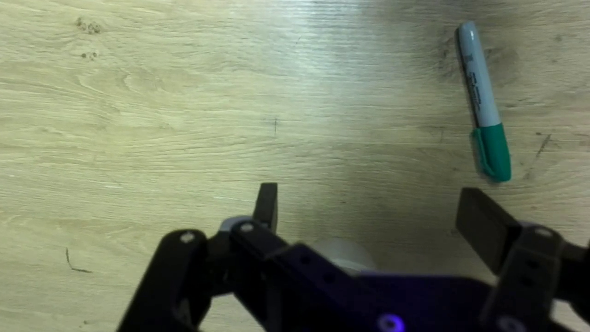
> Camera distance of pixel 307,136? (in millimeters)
317 millimeters
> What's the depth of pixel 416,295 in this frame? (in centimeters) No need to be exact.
9 centimeters
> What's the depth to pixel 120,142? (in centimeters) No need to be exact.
34 centimeters
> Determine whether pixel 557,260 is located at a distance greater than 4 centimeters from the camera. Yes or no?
yes
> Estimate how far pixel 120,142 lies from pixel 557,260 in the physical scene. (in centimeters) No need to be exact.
36 centimeters
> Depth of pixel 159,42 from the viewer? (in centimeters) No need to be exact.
32 centimeters
